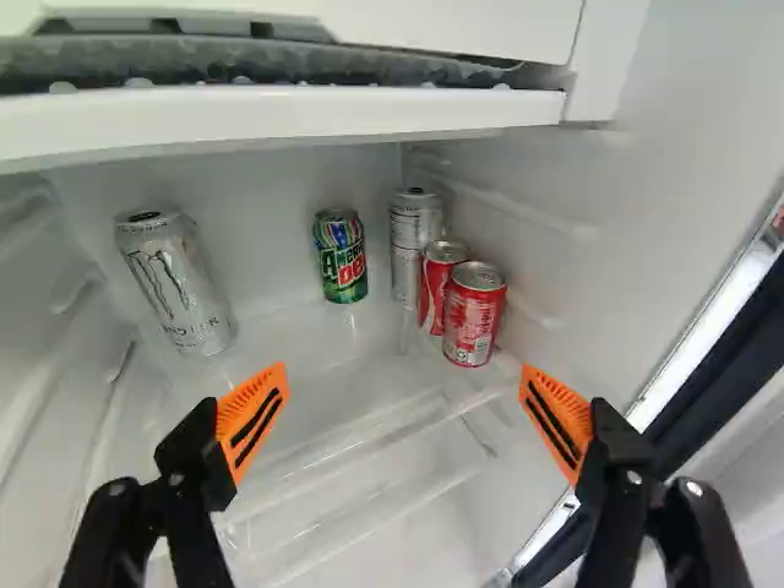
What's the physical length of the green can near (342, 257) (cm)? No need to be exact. Around 13 cm long.
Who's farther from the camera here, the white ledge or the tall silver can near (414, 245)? That would be the tall silver can.
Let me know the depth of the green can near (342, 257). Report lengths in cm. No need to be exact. The green can near (342, 257) sits about 37 cm away.
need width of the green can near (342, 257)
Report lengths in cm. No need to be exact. Close to 6 cm.
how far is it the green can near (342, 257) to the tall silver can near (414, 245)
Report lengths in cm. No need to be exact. 9 cm or so.
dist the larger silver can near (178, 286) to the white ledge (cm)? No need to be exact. I'd say 25 cm.
